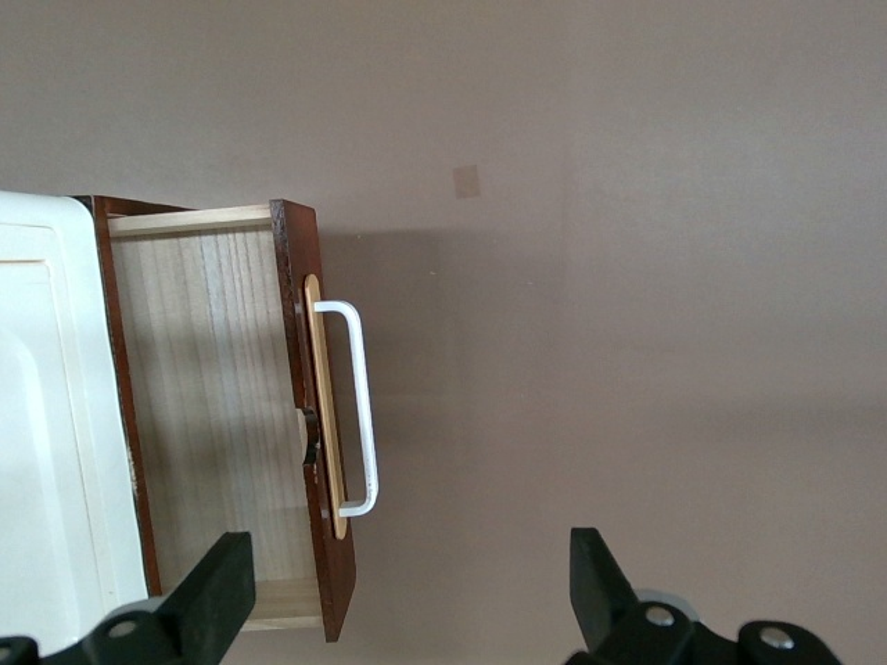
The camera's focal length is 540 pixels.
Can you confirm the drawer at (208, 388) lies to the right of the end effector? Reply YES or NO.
NO
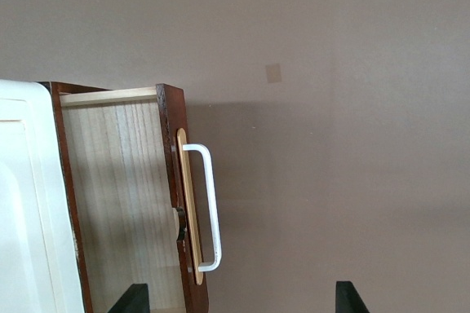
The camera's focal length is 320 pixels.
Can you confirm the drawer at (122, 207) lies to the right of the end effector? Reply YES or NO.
NO
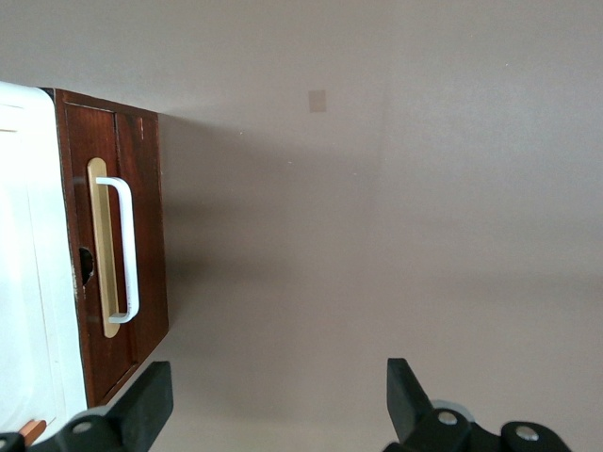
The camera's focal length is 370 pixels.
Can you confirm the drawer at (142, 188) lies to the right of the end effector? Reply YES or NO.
NO
